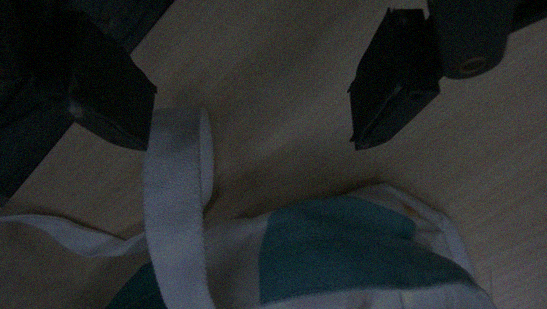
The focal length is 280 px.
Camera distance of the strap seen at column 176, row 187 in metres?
0.113 m.
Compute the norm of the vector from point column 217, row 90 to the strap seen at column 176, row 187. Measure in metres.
0.073 m.
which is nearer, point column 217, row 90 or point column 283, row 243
Point column 283, row 243.
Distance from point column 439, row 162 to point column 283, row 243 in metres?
0.113 m.
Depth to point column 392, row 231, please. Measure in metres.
0.146 m.
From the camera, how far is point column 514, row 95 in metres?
0.154 m.
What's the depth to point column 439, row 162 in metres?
0.173 m.
